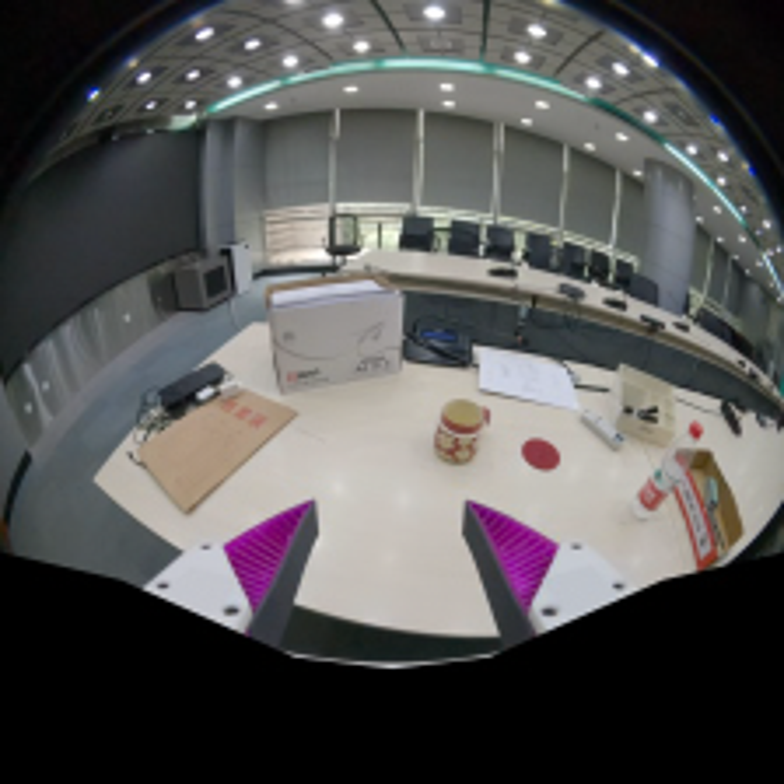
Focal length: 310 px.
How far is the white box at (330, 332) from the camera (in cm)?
72.6
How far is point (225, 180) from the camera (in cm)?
306.3
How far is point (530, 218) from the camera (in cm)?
434.0
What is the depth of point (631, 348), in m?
2.008
